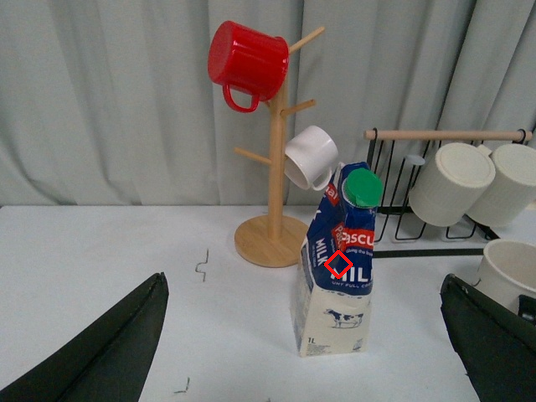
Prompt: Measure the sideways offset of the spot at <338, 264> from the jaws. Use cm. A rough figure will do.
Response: 5 cm to the right

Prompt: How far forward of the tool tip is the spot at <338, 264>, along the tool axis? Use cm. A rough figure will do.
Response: 15 cm

